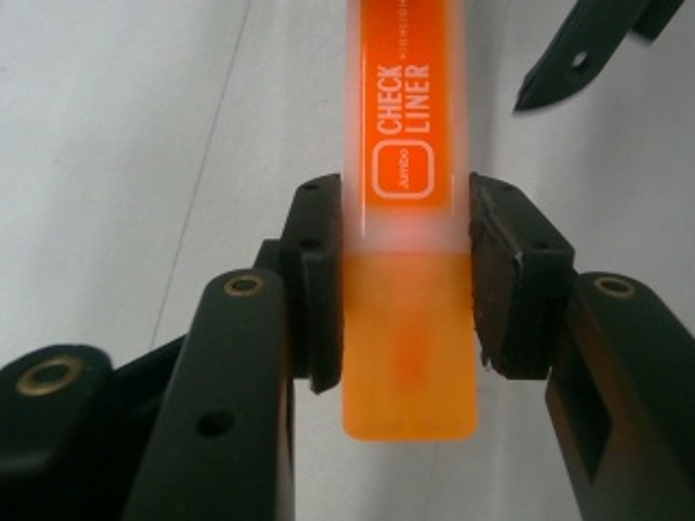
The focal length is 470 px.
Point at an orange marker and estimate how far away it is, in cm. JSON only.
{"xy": [407, 367], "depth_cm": 8.5}
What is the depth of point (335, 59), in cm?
16.5
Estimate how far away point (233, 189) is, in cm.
15.7
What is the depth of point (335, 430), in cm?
13.8
